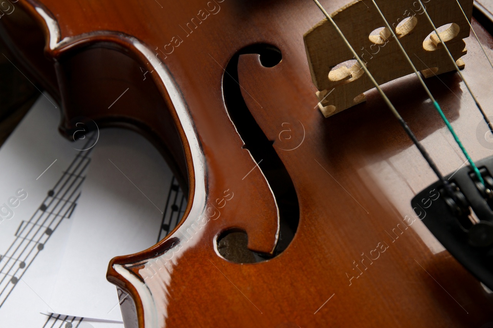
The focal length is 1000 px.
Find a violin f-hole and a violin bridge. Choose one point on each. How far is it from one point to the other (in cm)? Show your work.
Violin f-hole: at (261, 158), depth: about 23.3 cm
Violin bridge: at (382, 43), depth: about 22.8 cm
Offset in the image plane: about 3.8 cm
Depth offset = 23.3 - 22.8 = 0.5 cm
Total distance = sqrt(offset in the image plane^2 + depth offset^2) = sqrt(3.8^2 + 0.5^2) = 3.8 cm
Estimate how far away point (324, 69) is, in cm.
22.5
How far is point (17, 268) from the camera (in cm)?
28.7
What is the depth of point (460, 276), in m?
0.21
